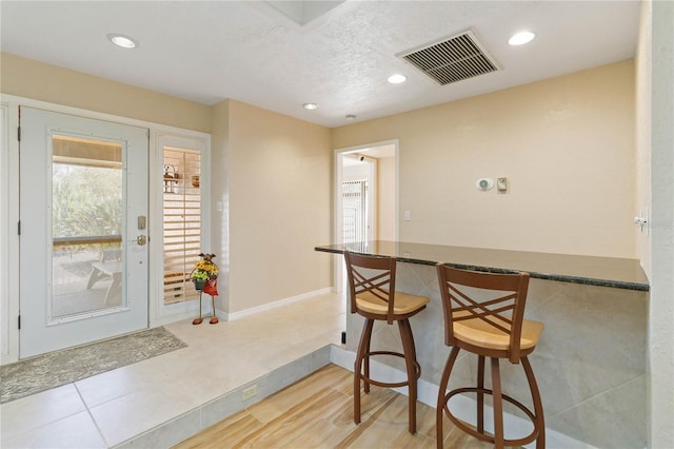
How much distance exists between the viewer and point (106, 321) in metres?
3.01

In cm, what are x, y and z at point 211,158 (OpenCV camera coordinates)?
(-150, -79, 372)

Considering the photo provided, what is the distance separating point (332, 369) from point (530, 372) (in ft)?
5.40

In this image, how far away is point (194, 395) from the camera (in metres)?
2.06

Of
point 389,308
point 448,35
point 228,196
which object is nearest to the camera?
point 389,308

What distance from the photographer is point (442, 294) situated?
5.14 feet

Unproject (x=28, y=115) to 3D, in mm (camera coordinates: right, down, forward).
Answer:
(-2547, -901, 2578)

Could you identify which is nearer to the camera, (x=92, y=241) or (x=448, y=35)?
(x=448, y=35)

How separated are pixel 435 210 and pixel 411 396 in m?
2.29

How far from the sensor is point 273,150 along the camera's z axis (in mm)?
3967

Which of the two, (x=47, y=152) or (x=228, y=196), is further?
(x=228, y=196)

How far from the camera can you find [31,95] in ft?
8.50

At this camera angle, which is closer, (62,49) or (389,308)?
(389,308)

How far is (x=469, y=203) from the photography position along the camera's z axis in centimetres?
344

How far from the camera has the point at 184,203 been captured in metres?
3.54

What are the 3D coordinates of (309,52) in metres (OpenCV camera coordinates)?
(-0.22, -1.36, 2.46)

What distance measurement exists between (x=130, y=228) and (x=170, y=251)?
0.46 meters

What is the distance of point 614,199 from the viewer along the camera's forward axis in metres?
2.63

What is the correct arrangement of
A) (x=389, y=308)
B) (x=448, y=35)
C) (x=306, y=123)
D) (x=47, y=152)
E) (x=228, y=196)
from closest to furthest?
(x=389, y=308), (x=448, y=35), (x=47, y=152), (x=228, y=196), (x=306, y=123)

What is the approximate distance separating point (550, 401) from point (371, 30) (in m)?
2.55

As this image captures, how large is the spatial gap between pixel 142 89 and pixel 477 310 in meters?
3.67

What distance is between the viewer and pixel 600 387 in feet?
5.20

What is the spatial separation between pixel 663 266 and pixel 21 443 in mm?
3112
